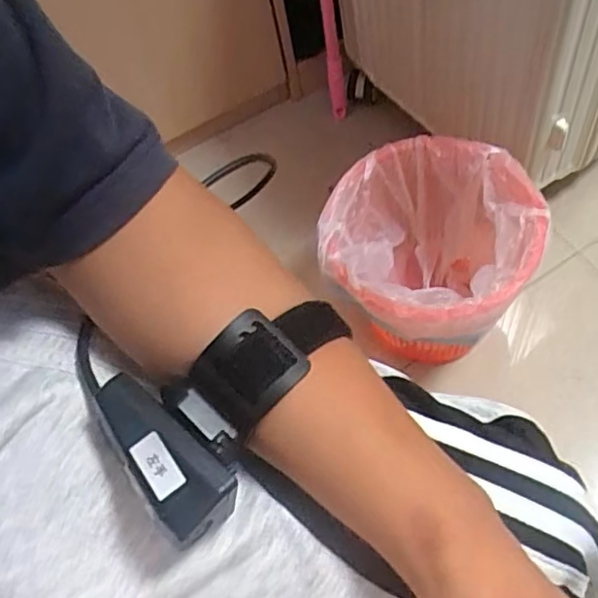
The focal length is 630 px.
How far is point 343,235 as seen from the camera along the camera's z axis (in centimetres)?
70.4

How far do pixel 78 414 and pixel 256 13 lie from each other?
92.6 centimetres

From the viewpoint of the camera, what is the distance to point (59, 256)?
262 millimetres

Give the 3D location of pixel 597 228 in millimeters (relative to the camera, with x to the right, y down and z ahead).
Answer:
(428, -101, 885)

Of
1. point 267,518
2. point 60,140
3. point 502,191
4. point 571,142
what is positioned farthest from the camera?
point 571,142

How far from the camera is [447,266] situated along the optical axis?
2.842 feet

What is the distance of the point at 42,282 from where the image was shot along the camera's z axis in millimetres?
338

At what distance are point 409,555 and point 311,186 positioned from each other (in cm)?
97.3

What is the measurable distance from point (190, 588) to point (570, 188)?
2.790ft

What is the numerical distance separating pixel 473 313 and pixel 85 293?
17.50 inches

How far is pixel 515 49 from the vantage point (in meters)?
1.06

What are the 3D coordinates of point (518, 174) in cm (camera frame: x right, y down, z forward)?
(25.2, -14.3, 70.7)

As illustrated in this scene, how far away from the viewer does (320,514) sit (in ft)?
0.88

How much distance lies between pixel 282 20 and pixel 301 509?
948mm

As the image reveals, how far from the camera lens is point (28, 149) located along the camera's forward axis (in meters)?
0.23

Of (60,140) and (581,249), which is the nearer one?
(60,140)

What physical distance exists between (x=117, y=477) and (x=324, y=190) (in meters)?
0.93

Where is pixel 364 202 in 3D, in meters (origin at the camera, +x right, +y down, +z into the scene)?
(0.079, -0.116, 0.745)

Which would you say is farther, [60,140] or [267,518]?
[267,518]

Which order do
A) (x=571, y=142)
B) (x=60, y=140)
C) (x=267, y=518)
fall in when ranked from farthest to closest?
(x=571, y=142) > (x=267, y=518) > (x=60, y=140)

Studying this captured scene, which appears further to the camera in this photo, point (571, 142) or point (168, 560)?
point (571, 142)

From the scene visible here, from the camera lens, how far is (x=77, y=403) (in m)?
0.28

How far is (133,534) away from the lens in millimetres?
273
